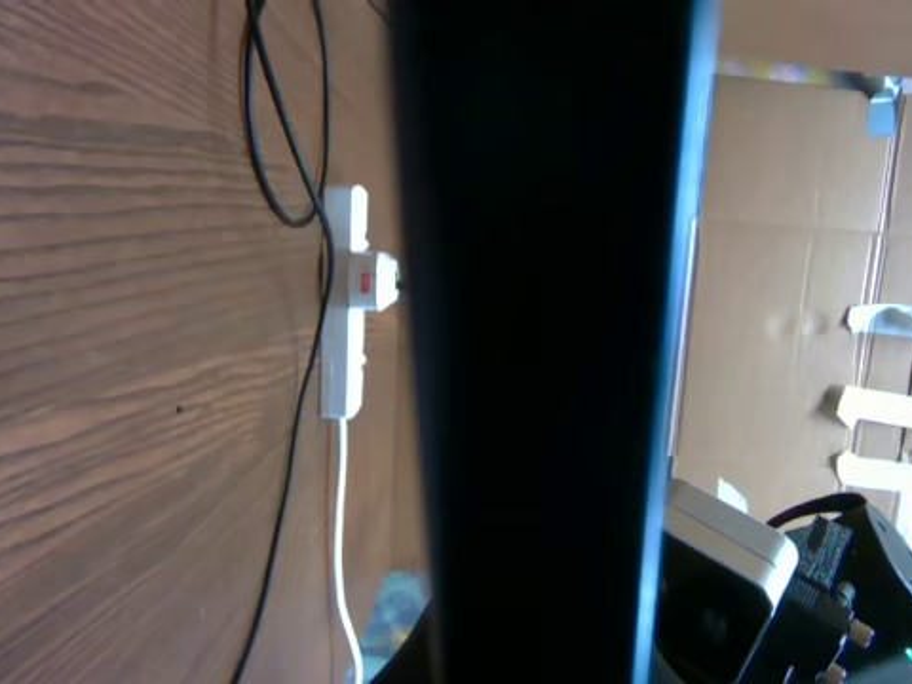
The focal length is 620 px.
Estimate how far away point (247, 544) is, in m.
0.398
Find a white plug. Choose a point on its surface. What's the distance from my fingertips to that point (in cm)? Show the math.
Where the fingertips would meet: at (536, 562), depth ≈ 9.5 cm
White plug: at (361, 284), depth ≈ 51.8 cm
Ahead = object depth − fingertip depth = 51.8 − 9.5 = 42.3 cm
Right of the fingertips ≈ -15.1 cm
Down from the fingertips ≈ -8.3 cm
Distance = √(ahead² + right² + down²) = √(42.3² + (-15.1)² + (-8.3)²) = 45.7 cm
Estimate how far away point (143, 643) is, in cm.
28.1
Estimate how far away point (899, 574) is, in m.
0.219
